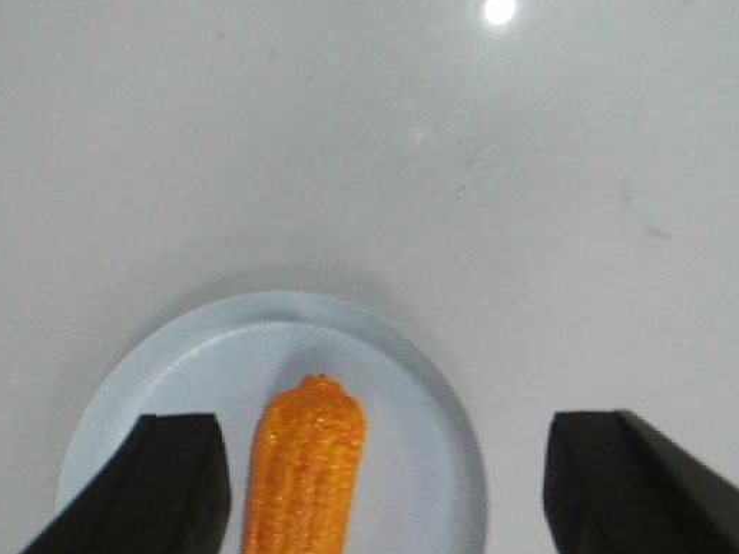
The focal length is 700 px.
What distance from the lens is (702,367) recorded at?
31.2 centimetres

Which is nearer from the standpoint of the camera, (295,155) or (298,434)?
(298,434)

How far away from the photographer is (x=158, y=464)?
0.325 feet

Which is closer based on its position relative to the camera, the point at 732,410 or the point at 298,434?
the point at 298,434

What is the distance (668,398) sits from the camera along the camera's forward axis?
31.1cm

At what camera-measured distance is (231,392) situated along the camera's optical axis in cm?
31.2

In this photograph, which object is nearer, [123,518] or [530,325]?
[123,518]

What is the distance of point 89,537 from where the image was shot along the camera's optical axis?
85 mm

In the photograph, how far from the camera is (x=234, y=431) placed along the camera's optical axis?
1.020 ft

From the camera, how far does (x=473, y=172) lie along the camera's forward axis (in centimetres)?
31.9

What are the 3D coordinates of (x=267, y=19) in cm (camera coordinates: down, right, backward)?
(-11.8, -4.7, -32.5)

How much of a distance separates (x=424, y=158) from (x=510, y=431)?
12.8 cm

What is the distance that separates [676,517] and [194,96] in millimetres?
288

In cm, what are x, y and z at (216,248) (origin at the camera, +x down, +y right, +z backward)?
(-1.3, -6.9, -31.9)

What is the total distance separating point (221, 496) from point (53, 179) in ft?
0.84

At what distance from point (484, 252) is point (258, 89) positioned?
5.01 inches

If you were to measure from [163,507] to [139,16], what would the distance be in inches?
11.41

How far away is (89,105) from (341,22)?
12.1 cm

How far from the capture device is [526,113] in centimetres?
32.1

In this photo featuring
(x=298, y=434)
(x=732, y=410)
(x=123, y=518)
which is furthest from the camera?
(x=732, y=410)

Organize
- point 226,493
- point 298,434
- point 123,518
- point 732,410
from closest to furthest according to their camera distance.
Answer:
point 123,518 < point 226,493 < point 298,434 < point 732,410

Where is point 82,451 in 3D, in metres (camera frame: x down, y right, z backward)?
(0.076, -0.125, -0.309)

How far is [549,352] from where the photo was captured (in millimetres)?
313
